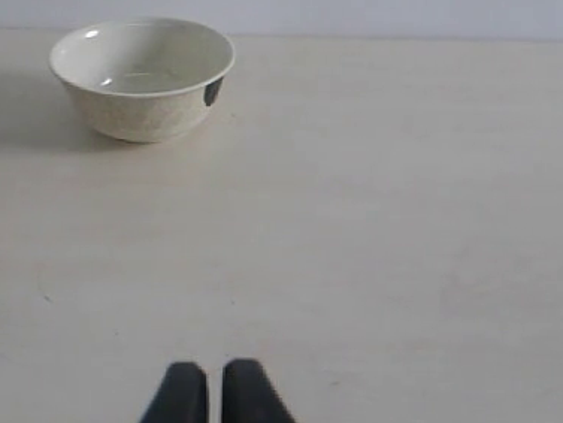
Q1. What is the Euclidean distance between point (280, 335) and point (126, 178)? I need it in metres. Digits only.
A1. 0.165

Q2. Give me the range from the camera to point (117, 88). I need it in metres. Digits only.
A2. 0.539

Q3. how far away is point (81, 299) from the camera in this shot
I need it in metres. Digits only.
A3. 0.368

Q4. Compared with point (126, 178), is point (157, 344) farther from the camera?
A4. No

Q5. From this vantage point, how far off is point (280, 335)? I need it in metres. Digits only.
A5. 0.357

